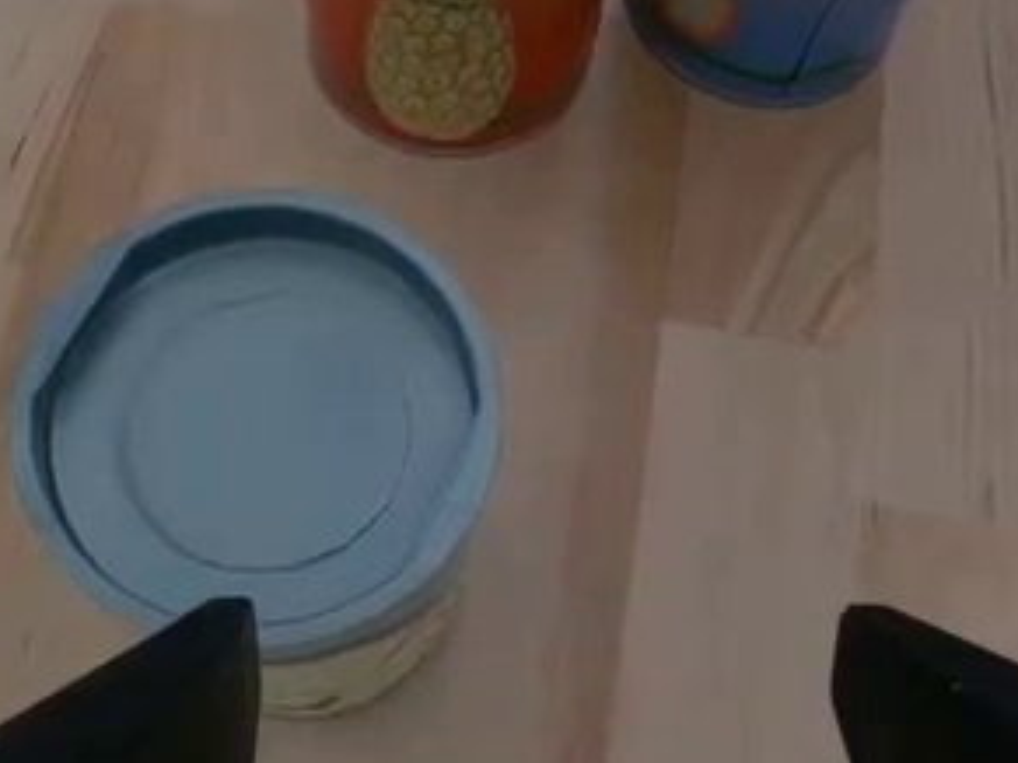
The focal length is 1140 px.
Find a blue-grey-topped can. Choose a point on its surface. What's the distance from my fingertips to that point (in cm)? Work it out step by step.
Where the fingertips would meet: at (571, 667), depth ≈ 11.0 cm
Blue-grey-topped can: at (257, 442), depth ≈ 15.8 cm
Ahead = object depth - fingertip depth = 15.8 - 11.0 = 4.8 cm
Right of the fingertips ≈ -3.9 cm
Down from the fingertips ≈ -2.3 cm
Total distance = √(ahead² + right² + down²) = √(4.8² + (-3.9)² + (-2.3)²) = 6.6 cm
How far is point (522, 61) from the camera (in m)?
0.24
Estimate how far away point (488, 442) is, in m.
0.15
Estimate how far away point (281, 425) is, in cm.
15.9
